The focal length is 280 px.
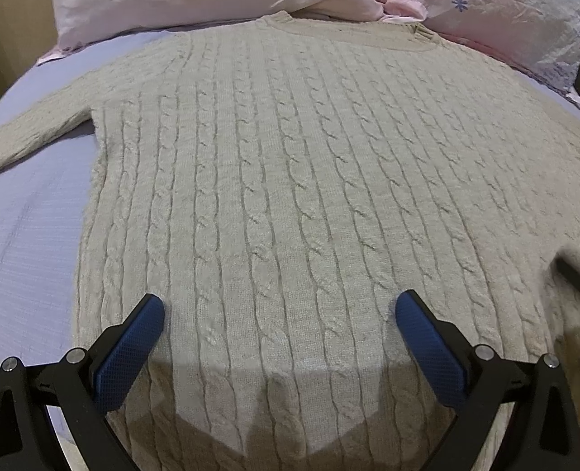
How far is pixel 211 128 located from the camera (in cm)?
16.5

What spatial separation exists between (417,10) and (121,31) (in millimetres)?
418

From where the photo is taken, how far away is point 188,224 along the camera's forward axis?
0.13 metres

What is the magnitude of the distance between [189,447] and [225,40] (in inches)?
13.00

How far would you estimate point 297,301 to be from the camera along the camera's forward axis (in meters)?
0.12

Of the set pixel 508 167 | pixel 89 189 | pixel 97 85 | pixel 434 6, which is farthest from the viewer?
pixel 434 6

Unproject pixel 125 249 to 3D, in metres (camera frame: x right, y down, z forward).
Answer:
(-0.081, 0.008, 0.122)

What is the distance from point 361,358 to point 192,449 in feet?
0.26

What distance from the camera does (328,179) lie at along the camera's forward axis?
0.15m

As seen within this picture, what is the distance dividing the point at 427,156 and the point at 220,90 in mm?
156

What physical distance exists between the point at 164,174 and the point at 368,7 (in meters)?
0.33

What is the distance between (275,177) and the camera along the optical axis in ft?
0.48

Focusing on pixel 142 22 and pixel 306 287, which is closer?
pixel 306 287

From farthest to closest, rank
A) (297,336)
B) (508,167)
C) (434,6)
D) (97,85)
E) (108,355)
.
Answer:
(434,6), (97,85), (508,167), (297,336), (108,355)

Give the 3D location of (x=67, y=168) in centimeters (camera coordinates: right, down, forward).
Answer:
(-16.5, -4.7, 15.4)

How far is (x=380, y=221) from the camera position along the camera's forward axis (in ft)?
0.45

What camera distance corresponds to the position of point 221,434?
87mm

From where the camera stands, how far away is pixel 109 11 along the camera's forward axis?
224 millimetres

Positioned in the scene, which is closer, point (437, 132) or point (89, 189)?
point (89, 189)

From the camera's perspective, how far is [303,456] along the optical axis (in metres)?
0.08

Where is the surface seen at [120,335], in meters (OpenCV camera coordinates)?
(-0.055, 0.034, 0.076)

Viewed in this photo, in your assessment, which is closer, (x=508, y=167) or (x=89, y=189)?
(x=89, y=189)

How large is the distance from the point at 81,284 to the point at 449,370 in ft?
0.52
